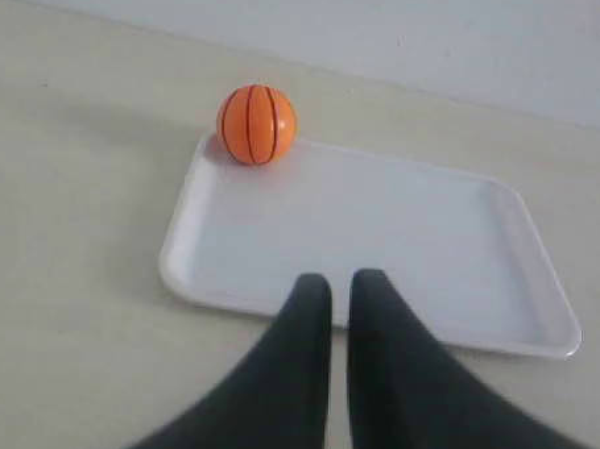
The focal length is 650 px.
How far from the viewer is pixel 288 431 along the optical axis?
2.65 inches

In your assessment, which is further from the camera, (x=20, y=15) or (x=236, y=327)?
(x=20, y=15)

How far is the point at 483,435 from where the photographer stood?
0.066 metres

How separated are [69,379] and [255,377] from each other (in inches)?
10.48

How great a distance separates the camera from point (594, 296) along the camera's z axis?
17.65 inches

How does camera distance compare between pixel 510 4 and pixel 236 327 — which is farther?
pixel 510 4

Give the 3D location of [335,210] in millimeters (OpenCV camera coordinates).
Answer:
(26, -11, 471)

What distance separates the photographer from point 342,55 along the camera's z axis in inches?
26.19

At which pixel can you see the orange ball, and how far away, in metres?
(257, 124), 0.470 metres

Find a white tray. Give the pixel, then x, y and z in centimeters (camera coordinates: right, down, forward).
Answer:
(369,236), at (4.9, 0.8, 45.4)

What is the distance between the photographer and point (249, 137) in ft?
1.550

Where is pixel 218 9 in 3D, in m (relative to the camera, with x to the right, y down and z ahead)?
(-0.083, -0.217, 0.650)

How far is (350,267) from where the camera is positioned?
42.3 cm

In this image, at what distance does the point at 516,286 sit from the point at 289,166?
0.623 feet

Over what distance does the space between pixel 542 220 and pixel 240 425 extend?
1.613 ft

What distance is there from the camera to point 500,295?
43.0 cm

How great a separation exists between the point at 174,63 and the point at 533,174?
0.351m

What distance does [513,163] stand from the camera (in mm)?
587

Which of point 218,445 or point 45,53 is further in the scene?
point 45,53
